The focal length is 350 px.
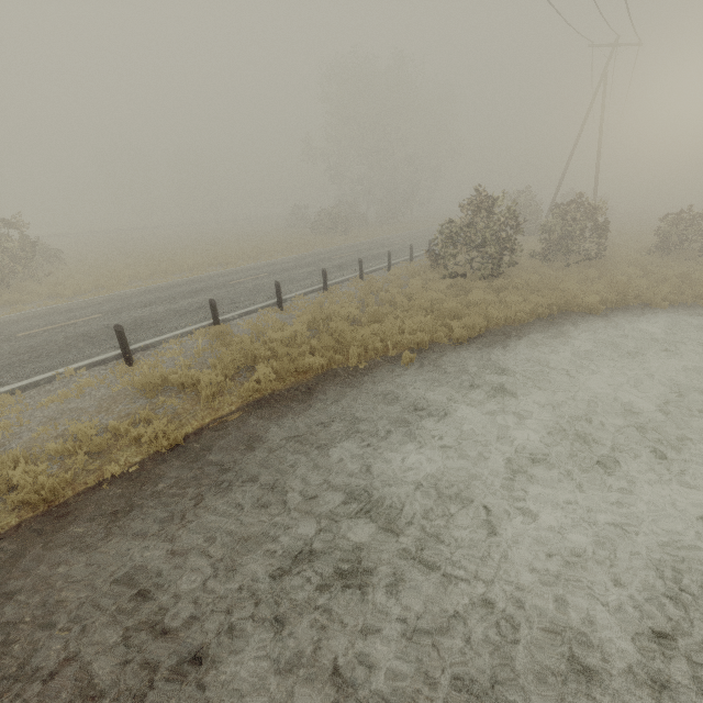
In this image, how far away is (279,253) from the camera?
84.6 ft

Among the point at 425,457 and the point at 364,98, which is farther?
the point at 364,98

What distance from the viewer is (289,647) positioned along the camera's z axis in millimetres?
3420

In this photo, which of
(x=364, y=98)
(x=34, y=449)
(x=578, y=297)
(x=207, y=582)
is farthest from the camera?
(x=364, y=98)

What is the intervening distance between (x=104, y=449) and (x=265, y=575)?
3.76 metres

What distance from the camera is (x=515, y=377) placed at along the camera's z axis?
8.15m

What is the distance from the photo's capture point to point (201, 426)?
6.62 m

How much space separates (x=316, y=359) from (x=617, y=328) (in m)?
9.13

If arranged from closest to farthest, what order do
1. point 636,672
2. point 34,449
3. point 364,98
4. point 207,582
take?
point 636,672 → point 207,582 → point 34,449 → point 364,98

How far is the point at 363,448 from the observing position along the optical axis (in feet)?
19.7

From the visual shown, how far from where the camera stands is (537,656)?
3320 mm

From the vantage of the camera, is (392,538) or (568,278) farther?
(568,278)

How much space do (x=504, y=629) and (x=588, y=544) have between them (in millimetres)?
1673

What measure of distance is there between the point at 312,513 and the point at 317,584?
965 mm

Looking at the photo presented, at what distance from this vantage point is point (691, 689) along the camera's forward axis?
308 cm

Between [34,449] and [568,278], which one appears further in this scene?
[568,278]

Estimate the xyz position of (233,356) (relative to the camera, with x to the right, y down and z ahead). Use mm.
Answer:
(-2678, 112, 7973)

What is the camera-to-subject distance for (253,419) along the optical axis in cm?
684

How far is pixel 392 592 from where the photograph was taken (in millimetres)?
3871

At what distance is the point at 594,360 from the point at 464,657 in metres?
7.88

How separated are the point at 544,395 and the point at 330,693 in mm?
6419
